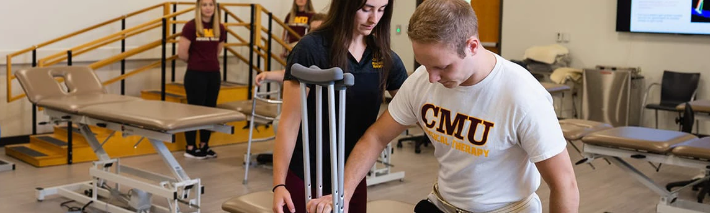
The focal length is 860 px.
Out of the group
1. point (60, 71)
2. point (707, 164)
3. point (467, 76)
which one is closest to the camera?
point (467, 76)

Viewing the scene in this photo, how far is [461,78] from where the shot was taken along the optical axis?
182 centimetres

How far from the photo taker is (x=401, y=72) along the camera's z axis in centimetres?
237

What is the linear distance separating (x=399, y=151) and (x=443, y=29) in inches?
221

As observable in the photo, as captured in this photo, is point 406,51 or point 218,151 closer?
point 218,151

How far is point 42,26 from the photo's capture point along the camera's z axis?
7.18m

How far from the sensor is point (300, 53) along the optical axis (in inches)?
84.5

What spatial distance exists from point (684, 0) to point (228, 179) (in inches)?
190

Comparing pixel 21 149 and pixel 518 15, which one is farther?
pixel 518 15

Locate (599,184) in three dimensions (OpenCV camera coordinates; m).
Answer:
(1.68, 0.54, 6.05)

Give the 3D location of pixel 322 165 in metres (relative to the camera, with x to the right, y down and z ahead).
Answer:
(-0.08, 0.15, 2.15)

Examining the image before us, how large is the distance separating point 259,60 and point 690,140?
492 centimetres

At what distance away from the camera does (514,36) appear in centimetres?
949

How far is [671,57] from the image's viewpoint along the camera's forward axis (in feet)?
27.7

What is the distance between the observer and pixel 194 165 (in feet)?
20.7

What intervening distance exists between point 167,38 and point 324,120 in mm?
5488

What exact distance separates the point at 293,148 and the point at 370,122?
23 cm

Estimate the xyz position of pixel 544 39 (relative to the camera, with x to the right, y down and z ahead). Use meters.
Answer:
(1.98, -0.70, 9.22)

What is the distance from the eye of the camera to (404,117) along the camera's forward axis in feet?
6.74

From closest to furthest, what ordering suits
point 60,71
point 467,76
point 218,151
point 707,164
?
point 467,76
point 707,164
point 60,71
point 218,151

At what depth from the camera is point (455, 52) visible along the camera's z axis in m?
1.77

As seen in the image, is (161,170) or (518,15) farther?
(518,15)

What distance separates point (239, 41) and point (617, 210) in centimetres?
487
